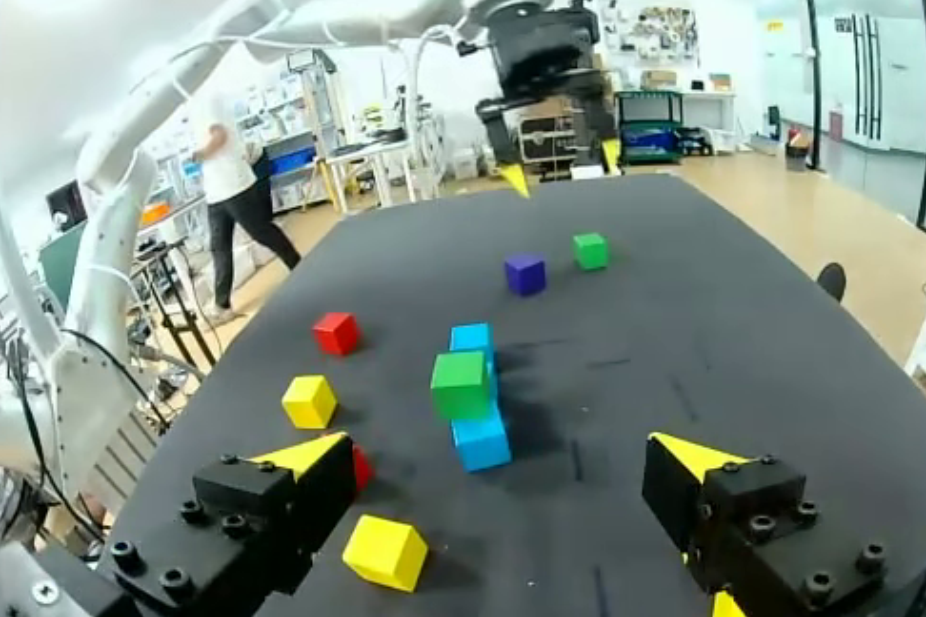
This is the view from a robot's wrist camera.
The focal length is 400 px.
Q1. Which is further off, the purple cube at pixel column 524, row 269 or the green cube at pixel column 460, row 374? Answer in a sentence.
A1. The purple cube is further away.

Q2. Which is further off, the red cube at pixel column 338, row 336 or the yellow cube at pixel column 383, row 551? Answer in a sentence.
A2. The red cube is further away.

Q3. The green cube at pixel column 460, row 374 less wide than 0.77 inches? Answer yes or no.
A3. No

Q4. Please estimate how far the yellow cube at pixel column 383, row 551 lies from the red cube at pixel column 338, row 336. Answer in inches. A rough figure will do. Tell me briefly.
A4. approx 9 inches

